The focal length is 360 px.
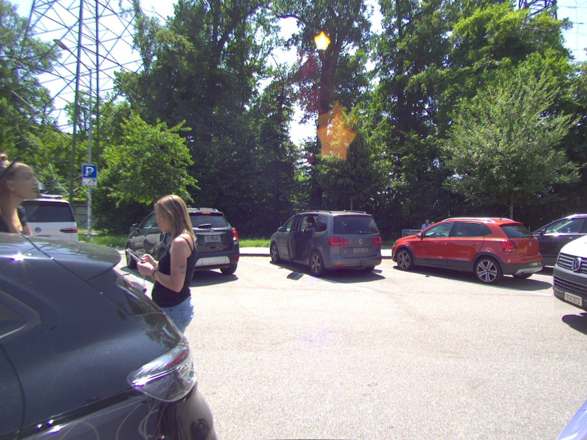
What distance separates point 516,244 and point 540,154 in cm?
938

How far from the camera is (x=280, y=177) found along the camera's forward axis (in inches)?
1092

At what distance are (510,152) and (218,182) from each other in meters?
17.8

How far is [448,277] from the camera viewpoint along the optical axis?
8.81m

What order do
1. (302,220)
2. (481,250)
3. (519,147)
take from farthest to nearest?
1. (519,147)
2. (302,220)
3. (481,250)

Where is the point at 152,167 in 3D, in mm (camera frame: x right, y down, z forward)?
(-6963, -2501, 18371)

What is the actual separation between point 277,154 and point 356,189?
9592mm

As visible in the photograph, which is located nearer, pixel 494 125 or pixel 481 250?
pixel 481 250

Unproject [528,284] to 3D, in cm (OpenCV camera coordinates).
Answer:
(525, 138, 791)

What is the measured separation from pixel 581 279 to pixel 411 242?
5.39 m

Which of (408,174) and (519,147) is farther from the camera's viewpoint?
(408,174)

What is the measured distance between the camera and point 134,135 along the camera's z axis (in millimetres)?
18153

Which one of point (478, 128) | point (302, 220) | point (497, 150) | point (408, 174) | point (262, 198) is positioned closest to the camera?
point (302, 220)

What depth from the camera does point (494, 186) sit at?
17.1 metres

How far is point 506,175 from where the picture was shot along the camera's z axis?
665 inches

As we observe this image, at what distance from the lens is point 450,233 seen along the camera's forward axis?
8978mm

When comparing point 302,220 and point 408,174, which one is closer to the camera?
point 302,220

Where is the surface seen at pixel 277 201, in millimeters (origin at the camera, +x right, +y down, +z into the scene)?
(-1231, -1453, 29462)

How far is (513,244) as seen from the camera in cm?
788

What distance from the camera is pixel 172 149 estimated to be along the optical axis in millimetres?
19898

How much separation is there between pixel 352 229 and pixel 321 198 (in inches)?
810

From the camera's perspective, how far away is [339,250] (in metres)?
8.72

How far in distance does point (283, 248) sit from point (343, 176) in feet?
26.6
